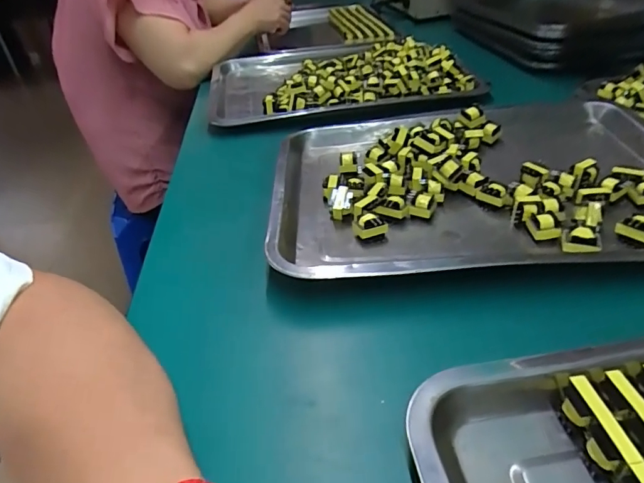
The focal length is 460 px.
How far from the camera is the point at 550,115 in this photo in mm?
534

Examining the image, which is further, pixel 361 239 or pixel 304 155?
pixel 304 155

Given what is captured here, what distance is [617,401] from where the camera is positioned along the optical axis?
0.24 m

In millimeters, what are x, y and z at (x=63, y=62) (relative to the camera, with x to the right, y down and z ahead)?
(-560, -388, 1001)

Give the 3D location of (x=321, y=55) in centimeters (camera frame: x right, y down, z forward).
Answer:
(-0.2, -33.3, 82.8)

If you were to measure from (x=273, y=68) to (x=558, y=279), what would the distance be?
665 mm

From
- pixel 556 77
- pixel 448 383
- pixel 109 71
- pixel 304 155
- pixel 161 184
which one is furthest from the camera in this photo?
pixel 161 184

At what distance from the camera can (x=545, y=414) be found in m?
0.26

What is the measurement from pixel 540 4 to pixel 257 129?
2.369 ft

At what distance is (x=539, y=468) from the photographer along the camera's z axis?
0.23 m

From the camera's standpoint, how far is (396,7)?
3.465 feet

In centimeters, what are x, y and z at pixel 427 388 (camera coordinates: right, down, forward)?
(5.8, 8.0, 25.2)

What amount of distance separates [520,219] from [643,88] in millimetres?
283

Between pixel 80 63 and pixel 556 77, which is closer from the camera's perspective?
pixel 556 77

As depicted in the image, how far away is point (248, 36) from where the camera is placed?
94.7cm

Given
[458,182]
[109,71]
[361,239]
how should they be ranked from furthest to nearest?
[109,71], [458,182], [361,239]

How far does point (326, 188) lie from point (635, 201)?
0.891 feet

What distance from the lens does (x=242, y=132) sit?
610mm

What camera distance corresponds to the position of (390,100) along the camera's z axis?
2.056ft

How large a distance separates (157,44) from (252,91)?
172 mm

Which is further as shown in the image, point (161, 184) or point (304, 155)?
point (161, 184)

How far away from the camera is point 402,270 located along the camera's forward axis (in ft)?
1.07

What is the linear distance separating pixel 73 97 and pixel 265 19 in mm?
453
